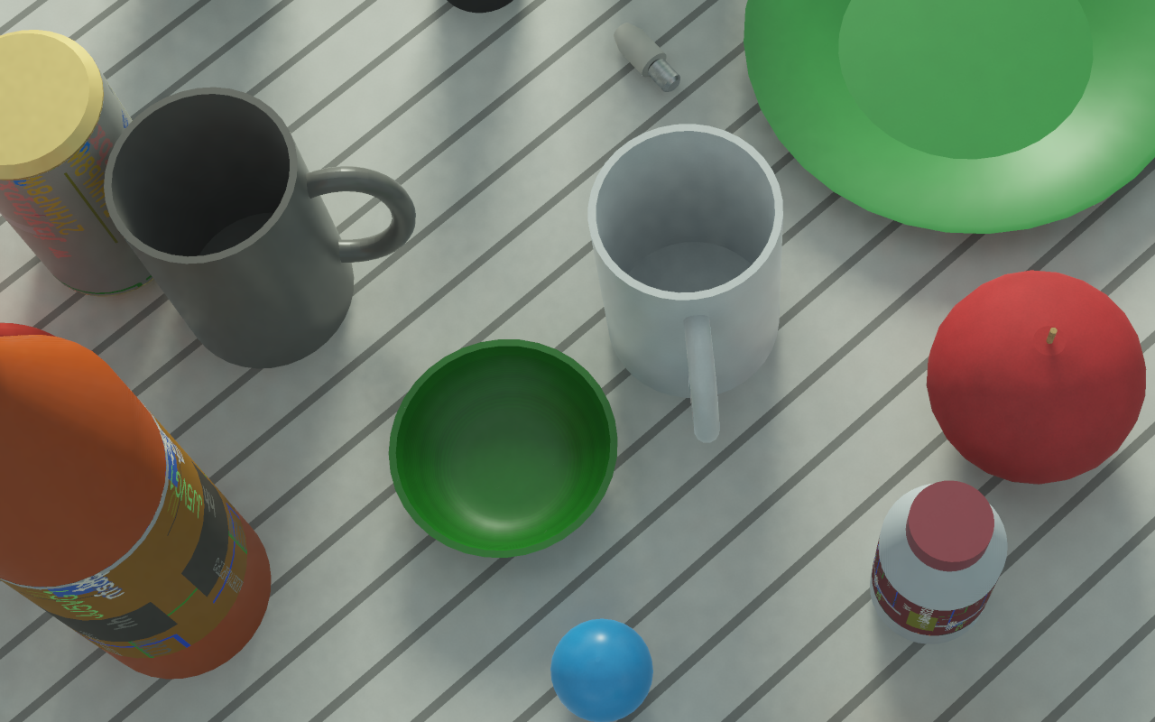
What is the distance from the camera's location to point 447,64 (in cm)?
85.6

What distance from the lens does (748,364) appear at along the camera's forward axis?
773mm

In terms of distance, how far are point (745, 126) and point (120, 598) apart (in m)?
0.349

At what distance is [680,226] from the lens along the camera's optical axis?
2.607ft

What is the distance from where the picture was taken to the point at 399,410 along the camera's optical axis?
769 millimetres

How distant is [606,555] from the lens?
76.6 centimetres

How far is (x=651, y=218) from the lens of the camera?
0.779 m

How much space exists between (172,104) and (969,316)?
1.052 ft

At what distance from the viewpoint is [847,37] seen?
2.753 feet

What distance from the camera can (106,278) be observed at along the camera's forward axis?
80.7 cm

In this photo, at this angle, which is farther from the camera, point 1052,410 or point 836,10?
point 836,10

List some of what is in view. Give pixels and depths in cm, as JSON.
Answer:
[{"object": "mug", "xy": [221, 196], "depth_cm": 80.9}]

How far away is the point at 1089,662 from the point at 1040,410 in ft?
0.358

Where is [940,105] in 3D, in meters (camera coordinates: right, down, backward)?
(0.159, -0.112, -0.823)

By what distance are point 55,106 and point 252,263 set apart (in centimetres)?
9.8

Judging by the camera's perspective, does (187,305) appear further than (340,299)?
No

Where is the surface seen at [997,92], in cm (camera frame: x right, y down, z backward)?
(18.4, -11.8, -82.3)
